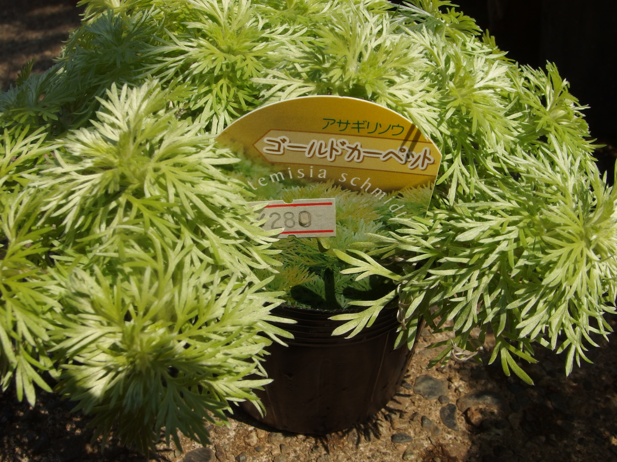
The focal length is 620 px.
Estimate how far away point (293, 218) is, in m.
0.150
